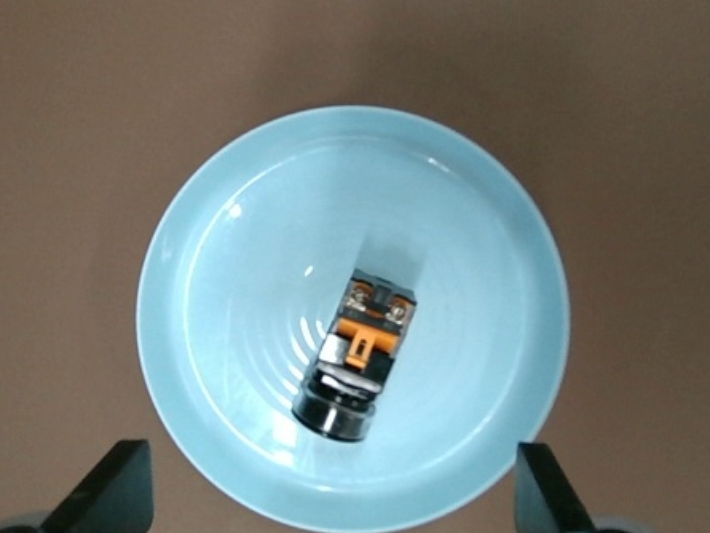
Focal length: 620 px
[INFO] the orange switch at (x=361, y=359) z-depth (inches): 9.8
[INFO] the spot at pixel (x=187, y=104) camera range (inches): 10.9
[INFO] estimated 3D distance, the spot at pixel (x=450, y=393) to the orange switch at (x=361, y=359) (inches): 2.2
[INFO] the spot at pixel (x=184, y=327)–the spot at pixel (x=128, y=493) distance (inches): 5.5
[INFO] closer one (the spot at pixel (x=42, y=155), the spot at pixel (x=128, y=493)): spot at pixel (x=128, y=493)
[INFO] camera depth of the spot at pixel (x=168, y=398) (inches): 10.7
[INFO] lens-to-spot at pixel (x=449, y=114) distance (inches): 10.8
[INFO] the spot at pixel (x=450, y=393) observed depth (inches): 11.1
